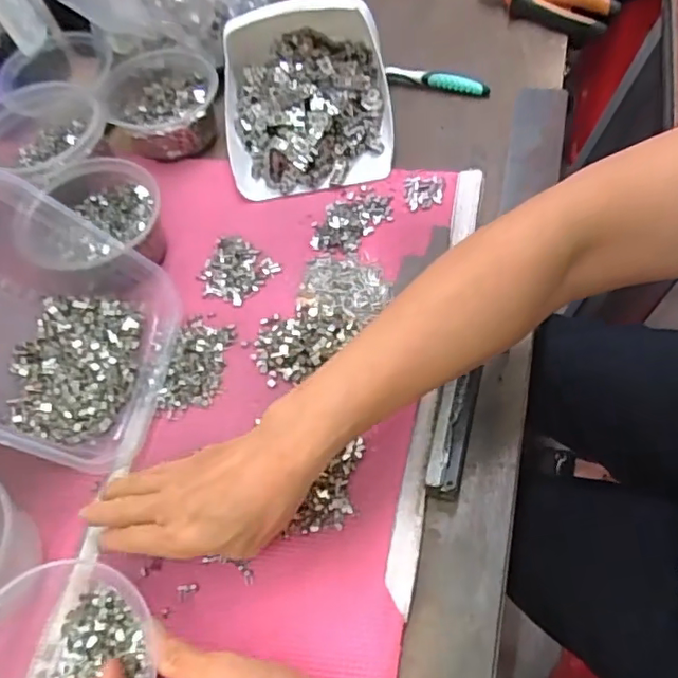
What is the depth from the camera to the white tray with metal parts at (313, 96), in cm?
56.9
